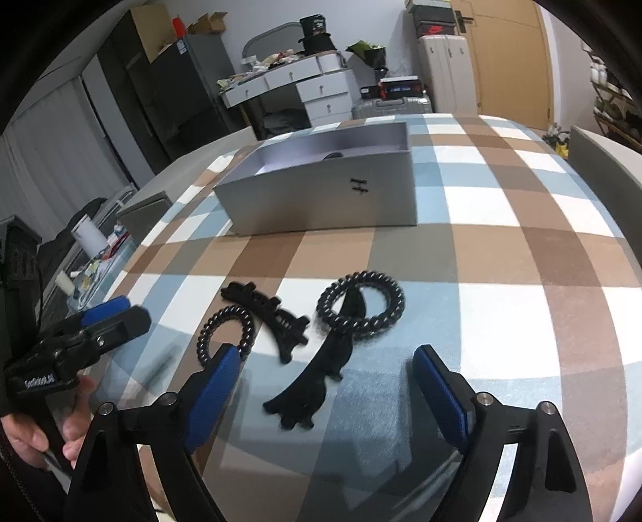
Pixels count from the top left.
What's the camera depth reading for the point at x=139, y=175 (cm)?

218.9 cm

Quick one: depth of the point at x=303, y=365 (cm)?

13.7 cm

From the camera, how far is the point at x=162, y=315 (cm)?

20.7 cm

